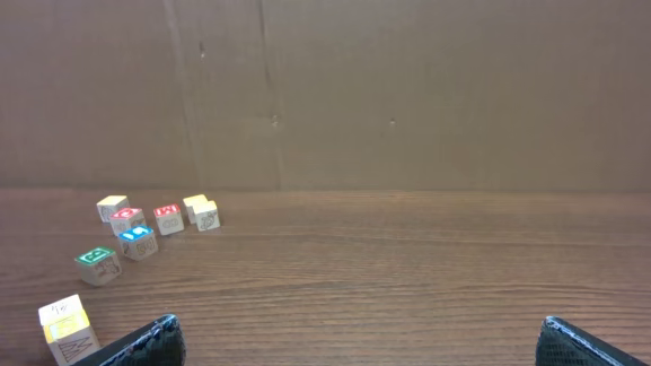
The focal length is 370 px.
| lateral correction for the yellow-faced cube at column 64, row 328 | left |
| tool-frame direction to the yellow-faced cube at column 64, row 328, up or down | down |
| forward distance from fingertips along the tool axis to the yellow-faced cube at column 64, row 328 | 0.162 m |
